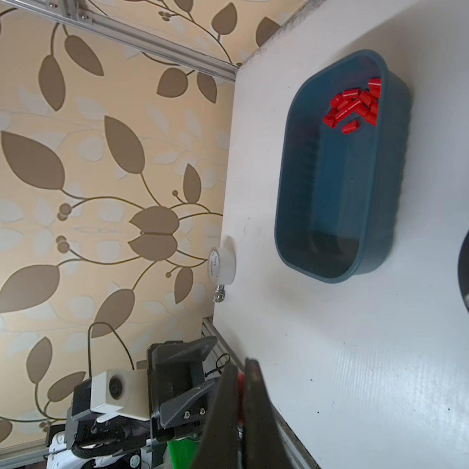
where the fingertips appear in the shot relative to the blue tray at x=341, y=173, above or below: Below.
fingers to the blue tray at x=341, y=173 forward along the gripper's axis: 0.313 m.
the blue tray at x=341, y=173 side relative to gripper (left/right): Right.
